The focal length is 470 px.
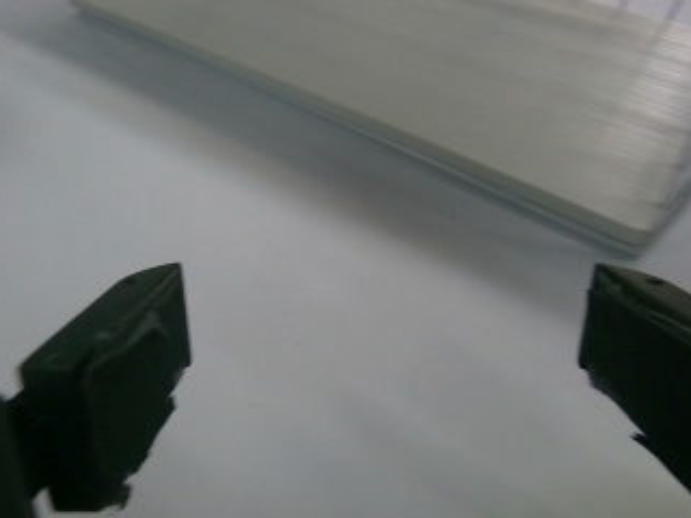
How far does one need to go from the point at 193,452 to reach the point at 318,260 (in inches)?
3.59

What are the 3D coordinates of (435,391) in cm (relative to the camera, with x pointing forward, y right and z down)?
(17.5, 3.3, 4.9)

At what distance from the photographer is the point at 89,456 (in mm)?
63

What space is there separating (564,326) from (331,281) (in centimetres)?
9.5

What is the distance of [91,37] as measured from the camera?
1.042ft

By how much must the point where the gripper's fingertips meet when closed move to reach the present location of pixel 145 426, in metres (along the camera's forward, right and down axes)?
(-0.037, -0.040, 0.021)

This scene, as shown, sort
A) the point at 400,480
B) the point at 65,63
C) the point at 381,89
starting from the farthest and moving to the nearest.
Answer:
the point at 65,63
the point at 381,89
the point at 400,480

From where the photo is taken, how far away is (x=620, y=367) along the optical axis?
83mm

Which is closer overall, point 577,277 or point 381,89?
point 577,277

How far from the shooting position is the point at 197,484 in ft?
0.535

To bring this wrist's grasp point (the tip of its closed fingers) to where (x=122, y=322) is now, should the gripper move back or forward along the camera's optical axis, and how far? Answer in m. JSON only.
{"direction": "back", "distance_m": 0.041}

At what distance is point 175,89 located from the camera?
0.923 feet

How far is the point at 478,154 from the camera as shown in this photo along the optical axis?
0.216 metres

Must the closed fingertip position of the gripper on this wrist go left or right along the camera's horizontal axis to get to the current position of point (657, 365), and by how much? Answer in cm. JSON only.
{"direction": "right", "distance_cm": 4.2}

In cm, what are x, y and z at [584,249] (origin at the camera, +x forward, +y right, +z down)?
(20.2, 10.3, -0.4)

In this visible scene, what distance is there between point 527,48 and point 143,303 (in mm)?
254

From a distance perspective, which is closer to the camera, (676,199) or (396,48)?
(676,199)

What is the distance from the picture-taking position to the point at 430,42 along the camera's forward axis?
0.868 feet

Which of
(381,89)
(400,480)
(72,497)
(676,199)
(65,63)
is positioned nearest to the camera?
(72,497)

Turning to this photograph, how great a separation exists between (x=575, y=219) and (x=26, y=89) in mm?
325

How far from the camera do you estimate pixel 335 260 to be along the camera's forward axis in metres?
0.209

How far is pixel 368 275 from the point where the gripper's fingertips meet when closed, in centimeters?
9.1

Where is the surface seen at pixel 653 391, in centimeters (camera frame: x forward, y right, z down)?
(7.6, 5.0, 2.2)

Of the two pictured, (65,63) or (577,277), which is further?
(65,63)

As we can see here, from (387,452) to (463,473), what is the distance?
0.026 metres

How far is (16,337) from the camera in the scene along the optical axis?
20.0 centimetres
